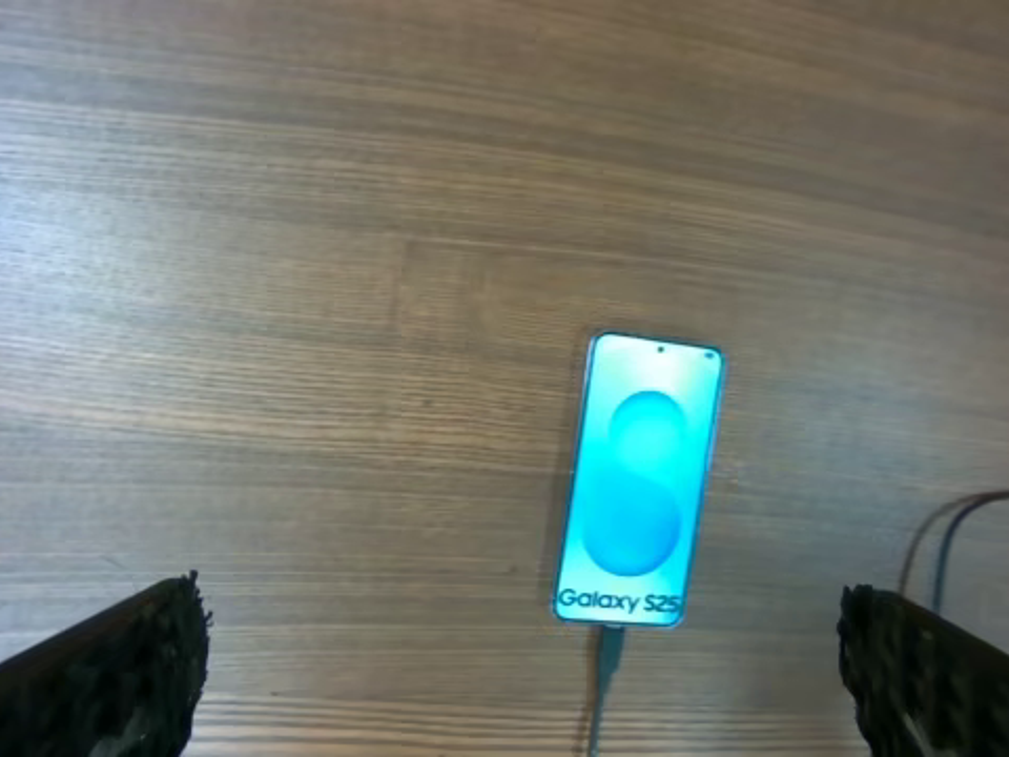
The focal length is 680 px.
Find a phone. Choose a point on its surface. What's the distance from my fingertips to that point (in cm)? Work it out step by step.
Where the fingertips would meet: at (530, 621), depth ≈ 9.5 cm
Phone: at (654, 379), depth ≈ 33.7 cm
Ahead = object depth − fingertip depth = 33.7 − 9.5 = 24.2 cm
Right of the fingertips ≈ 5.9 cm
Down from the fingertips ≈ -3.4 cm
Straight-line distance = √(ahead² + right² + down²) = √(24.2² + 5.9² + (-3.4)²) = 25.1 cm
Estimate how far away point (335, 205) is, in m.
0.308
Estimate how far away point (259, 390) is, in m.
0.308
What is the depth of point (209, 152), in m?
0.295
